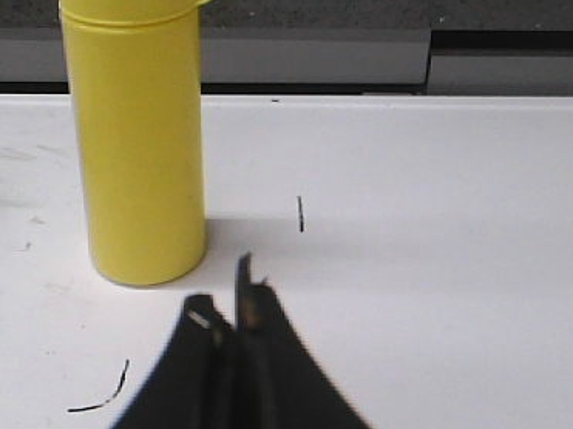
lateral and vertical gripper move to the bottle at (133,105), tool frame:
left: 4 cm / down: 3 cm
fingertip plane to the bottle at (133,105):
23 cm
